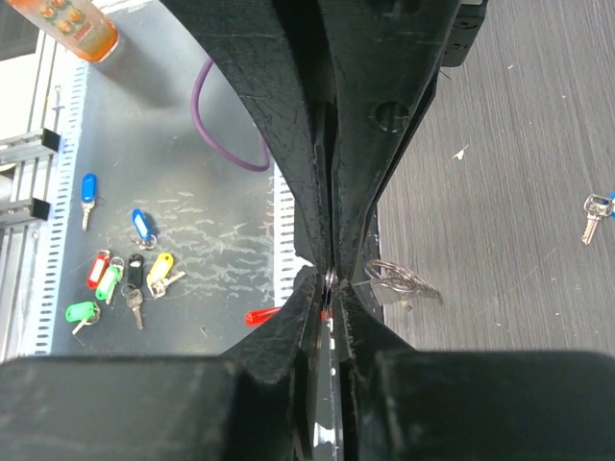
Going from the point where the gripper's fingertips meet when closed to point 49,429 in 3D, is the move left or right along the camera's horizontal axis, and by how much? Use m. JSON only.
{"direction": "left", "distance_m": 0.026}

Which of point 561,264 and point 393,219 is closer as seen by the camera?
point 561,264

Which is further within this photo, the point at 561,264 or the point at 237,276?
the point at 237,276

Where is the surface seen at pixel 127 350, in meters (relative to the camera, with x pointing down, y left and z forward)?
(0.154, 0.231, 0.546)

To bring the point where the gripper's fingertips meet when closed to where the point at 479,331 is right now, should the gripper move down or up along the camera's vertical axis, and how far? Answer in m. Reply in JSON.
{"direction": "down", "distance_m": 0.083}

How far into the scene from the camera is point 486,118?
46.2 centimetres

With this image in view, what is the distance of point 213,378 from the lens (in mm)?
36

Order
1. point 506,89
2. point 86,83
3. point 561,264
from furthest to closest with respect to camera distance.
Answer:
point 86,83 → point 506,89 → point 561,264

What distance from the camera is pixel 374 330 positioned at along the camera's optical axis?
94 mm

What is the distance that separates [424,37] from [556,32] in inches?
20.10

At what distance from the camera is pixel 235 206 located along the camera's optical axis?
0.54 meters

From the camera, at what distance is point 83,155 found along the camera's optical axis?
0.66 metres

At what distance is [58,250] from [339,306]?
0.64m

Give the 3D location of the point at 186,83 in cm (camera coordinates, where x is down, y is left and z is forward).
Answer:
(-21.8, 17.7, 62.8)

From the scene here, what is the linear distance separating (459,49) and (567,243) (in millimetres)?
362

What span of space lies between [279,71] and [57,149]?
2.354 feet

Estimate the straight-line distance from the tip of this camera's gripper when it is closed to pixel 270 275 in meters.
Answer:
0.36

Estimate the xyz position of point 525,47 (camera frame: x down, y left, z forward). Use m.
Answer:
(-0.213, -0.253, 0.467)

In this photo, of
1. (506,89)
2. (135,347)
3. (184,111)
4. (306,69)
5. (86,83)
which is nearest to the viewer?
(306,69)

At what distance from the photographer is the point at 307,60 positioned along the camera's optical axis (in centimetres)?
8.5

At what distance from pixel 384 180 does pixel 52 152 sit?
27.96 inches

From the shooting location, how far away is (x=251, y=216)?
20.95 inches

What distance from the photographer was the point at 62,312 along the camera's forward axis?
598 millimetres

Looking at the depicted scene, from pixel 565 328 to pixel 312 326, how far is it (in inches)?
14.90

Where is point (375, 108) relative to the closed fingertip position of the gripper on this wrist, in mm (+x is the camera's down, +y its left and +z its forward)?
(-47, -8, -59)

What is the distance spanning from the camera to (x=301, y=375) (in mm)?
77

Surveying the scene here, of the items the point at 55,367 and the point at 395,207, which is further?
the point at 395,207
